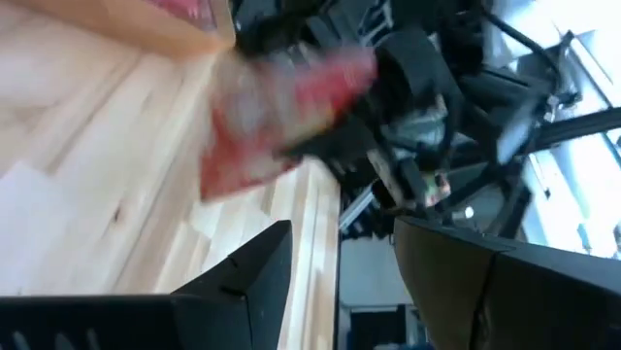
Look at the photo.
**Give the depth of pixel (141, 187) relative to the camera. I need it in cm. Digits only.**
27.4

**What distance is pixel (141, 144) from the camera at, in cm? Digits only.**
28.1

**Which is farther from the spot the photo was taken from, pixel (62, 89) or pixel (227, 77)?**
pixel (227, 77)

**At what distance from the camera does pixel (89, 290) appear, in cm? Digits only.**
22.1

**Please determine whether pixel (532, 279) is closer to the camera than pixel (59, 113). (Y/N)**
Y

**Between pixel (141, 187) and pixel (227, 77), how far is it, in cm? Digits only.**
20.9

